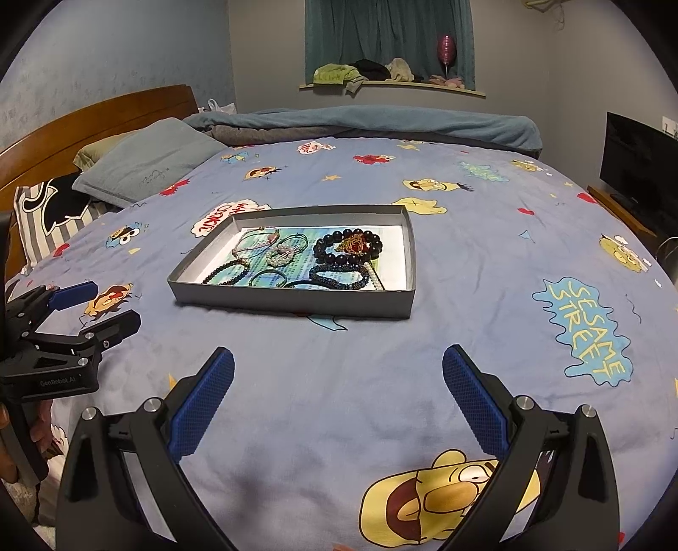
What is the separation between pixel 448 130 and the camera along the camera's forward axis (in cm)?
93.2

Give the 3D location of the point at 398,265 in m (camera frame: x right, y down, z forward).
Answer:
(0.075, -0.016, 0.310)

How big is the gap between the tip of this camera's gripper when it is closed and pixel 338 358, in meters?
0.088

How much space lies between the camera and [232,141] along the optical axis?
1.123 meters

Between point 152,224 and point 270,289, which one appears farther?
point 152,224

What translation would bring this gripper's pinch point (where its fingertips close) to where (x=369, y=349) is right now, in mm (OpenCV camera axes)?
(27, 24, 86)

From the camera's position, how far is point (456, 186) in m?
0.527

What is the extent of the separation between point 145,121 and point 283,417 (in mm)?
1659

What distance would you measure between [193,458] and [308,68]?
2.518 m

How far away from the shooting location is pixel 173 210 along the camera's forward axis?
0.552 metres

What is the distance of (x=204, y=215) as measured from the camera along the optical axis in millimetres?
505

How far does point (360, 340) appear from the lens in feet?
0.739

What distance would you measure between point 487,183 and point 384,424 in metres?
0.610

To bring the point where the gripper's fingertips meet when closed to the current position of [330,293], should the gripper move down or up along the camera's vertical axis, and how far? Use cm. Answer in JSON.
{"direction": "up", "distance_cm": 2.3}

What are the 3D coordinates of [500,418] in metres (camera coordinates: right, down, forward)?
(0.046, 0.039, 0.054)

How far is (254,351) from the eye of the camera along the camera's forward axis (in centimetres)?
22.9

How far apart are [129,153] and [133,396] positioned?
1.027 metres

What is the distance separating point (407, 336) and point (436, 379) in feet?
0.172

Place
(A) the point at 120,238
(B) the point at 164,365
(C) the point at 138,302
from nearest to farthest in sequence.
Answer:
(B) the point at 164,365
(C) the point at 138,302
(A) the point at 120,238

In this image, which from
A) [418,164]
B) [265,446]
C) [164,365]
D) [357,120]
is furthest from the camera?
[357,120]

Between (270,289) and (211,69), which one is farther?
(211,69)

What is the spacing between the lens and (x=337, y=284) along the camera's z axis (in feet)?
0.957

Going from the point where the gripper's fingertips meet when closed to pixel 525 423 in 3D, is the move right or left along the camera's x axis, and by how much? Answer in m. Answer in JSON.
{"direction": "right", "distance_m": 0.049}

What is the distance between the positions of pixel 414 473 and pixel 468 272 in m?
0.230

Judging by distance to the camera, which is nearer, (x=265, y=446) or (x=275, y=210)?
(x=265, y=446)

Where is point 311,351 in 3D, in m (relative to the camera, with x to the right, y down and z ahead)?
(-0.021, 0.064, 0.222)

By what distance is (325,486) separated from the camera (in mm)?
130
